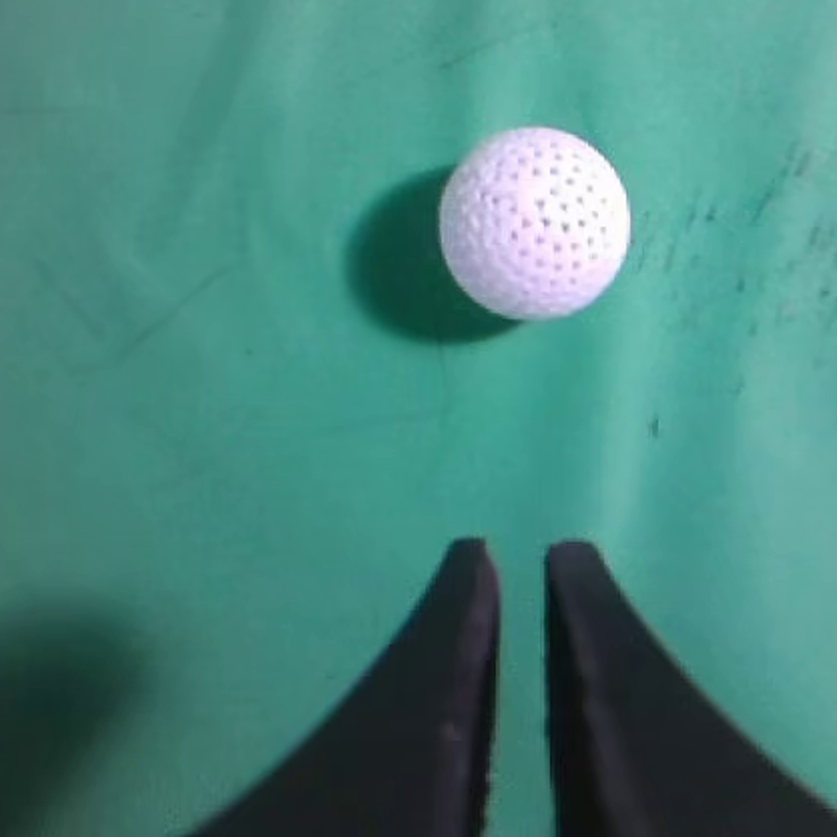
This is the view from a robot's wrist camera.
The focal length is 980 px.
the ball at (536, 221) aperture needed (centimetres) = 4.0
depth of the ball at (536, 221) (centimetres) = 19.2
